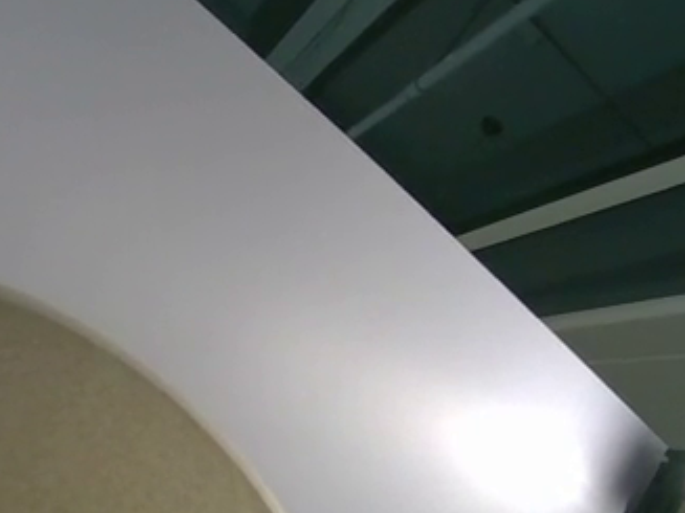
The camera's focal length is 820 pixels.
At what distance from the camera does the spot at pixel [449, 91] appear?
Approximately 3.013 metres
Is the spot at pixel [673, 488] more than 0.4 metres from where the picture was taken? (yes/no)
Yes
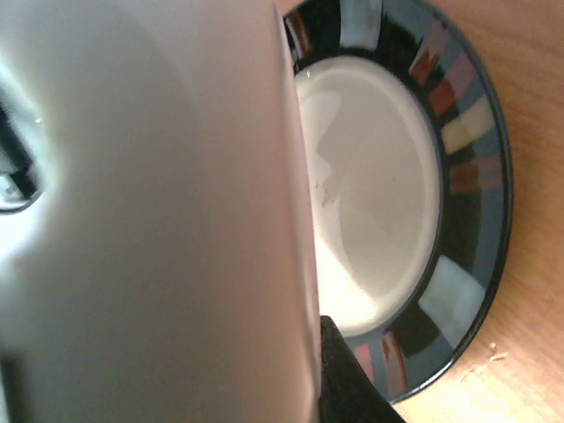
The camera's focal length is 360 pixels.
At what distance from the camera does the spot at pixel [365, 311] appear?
Approximately 0.194 metres
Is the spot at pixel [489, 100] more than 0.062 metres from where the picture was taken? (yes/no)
Yes
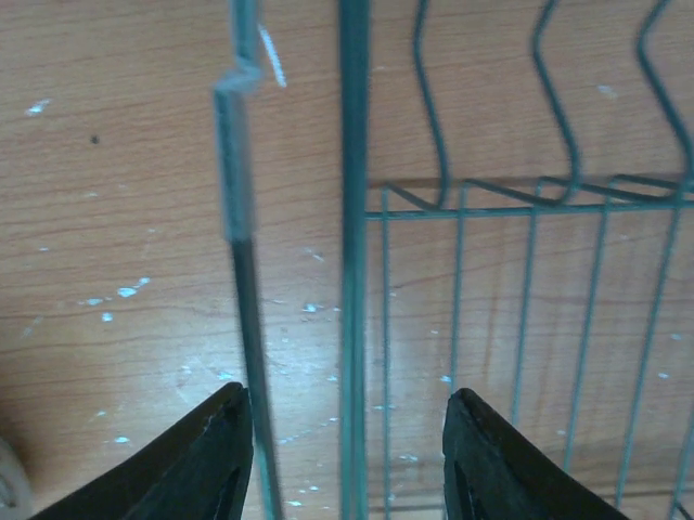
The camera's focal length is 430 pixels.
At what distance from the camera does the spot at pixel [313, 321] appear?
Approximately 0.198 metres
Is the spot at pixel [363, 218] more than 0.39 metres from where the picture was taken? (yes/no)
No
